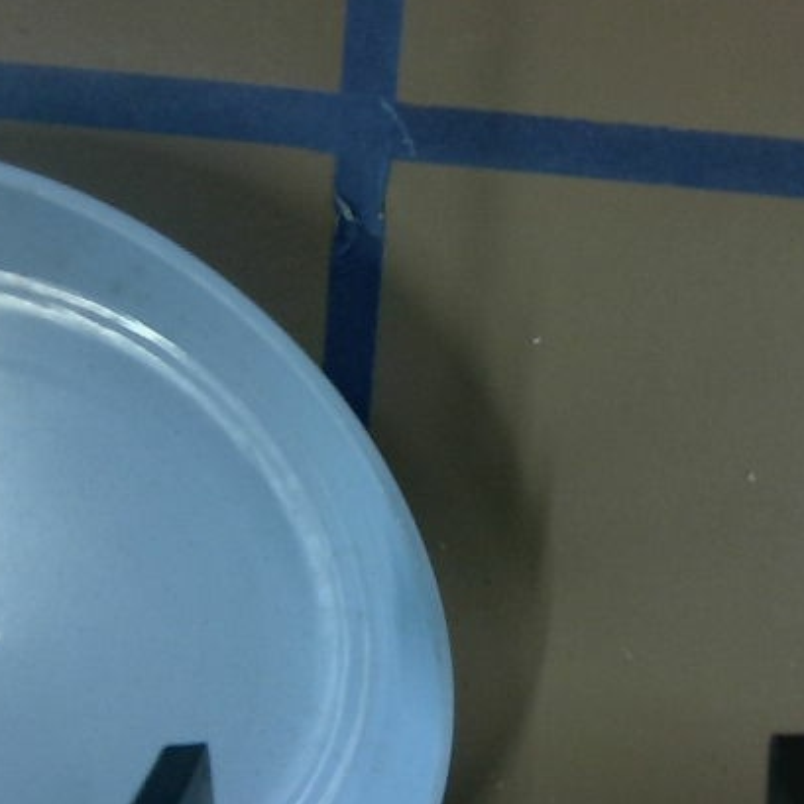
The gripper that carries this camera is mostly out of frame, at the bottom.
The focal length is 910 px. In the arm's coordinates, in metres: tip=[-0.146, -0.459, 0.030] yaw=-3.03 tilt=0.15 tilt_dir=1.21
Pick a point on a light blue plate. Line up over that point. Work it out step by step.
Light blue plate: pixel (95, 529)
Spot straight below the gripper: (485, 676)
Gap right in the picture: about -0.079 m
Gap up in the picture: about 0.033 m
Picture right, in the arm's axes = (cos(yaw), sin(yaw)) = (cos(-3.03), sin(-3.03)) = (-0.994, -0.111)
Picture up, in the arm's axes = (-sin(yaw), cos(yaw)) = (0.111, -0.994)
Move = gap right * picture right + gap up * picture up = -0.079 * (-0.994, -0.111) + 0.033 * (0.111, -0.994) = (0.082, -0.024) m
Target = tip + move = (-0.146, -0.459) + (0.082, -0.024) = (-0.064, -0.483) m
Length of the move = sqrt(0.082^2 + (-0.024)^2) = 0.085 m
Lined up to begin with (within 0.02 m)? 0.085 >= 0.02, so no
